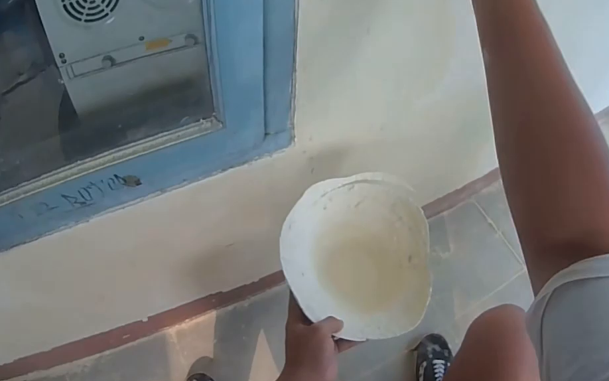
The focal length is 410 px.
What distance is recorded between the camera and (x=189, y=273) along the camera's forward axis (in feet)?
2.391

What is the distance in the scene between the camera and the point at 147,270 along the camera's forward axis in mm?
650

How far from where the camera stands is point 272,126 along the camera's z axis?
1.701 feet

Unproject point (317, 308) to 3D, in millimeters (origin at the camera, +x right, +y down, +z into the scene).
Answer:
(15, 142, 476)

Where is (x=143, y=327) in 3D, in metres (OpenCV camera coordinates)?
(-0.358, 0.308, 0.821)

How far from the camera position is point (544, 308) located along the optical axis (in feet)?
0.751

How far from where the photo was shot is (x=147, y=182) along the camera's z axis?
48.4cm

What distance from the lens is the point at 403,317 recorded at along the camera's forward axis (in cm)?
49.9

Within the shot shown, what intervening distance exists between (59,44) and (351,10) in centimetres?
46.8

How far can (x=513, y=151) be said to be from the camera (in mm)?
267

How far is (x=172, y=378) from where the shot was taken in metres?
0.809

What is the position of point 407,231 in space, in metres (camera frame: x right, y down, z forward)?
(0.144, 0.059, 0.559)

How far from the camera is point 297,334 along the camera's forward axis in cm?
43.8
